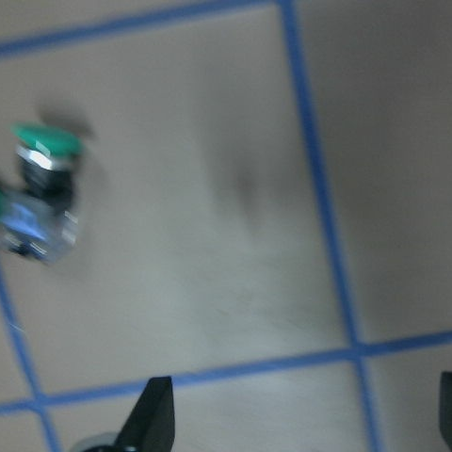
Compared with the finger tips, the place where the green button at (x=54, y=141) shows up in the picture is higher.
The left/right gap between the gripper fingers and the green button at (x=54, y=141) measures 156 millimetres left.
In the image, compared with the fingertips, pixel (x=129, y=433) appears lower.
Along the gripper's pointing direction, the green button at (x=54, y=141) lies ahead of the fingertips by 140 millimetres.
